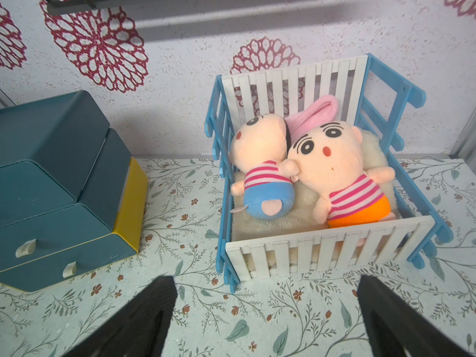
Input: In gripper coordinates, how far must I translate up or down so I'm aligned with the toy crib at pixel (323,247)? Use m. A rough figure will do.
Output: down 0.12 metres
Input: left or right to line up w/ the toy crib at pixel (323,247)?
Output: right
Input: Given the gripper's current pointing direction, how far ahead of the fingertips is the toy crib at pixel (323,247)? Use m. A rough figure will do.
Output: about 0.14 metres
